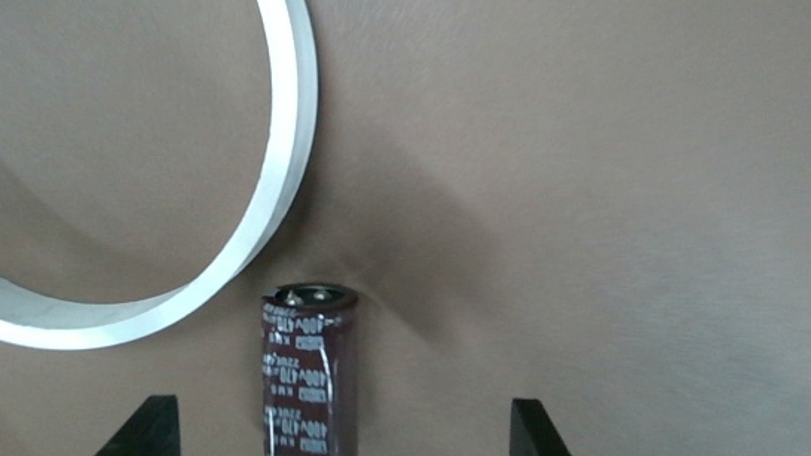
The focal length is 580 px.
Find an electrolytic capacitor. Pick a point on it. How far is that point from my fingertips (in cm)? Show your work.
Where the fingertips would meet: pixel (344, 430), depth ≈ 16.4 cm
Electrolytic capacitor: pixel (308, 317), depth ≈ 16.4 cm
Ahead = object depth - fingertip depth = 16.4 - 16.4 = 0.0 cm
Right of the fingertips ≈ -1.0 cm
Down from the fingertips ≈ -3.3 cm
Total distance = √(ahead² + right² + down²) = √(0.0² + (-1.0)² + (-3.3)²) = 3.4 cm
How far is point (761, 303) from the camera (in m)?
0.175
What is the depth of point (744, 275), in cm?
17.4
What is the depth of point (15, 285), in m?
0.203
